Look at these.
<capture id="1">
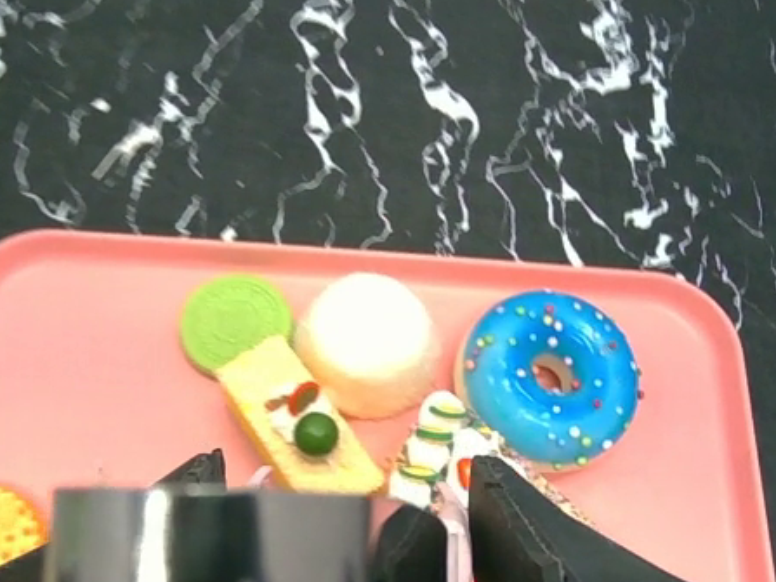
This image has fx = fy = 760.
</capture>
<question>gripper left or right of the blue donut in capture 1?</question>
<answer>Left.</answer>
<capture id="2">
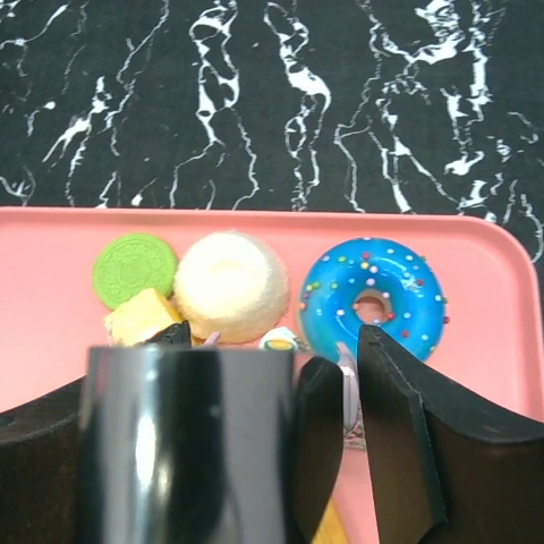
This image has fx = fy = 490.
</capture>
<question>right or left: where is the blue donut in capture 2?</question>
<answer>Right.</answer>
